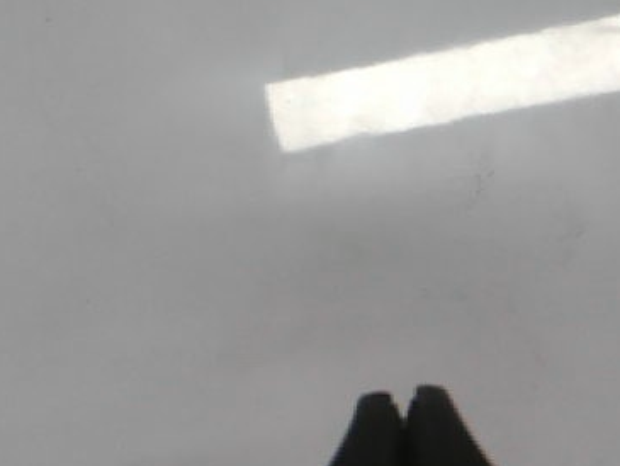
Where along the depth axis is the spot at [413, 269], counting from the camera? about 21.0cm
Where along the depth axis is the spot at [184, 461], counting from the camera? about 21.3cm
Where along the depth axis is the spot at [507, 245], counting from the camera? about 20.5cm
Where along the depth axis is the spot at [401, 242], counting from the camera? about 21.2cm
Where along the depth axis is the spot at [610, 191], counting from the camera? about 20.2cm
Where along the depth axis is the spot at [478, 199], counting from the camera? about 21.0cm
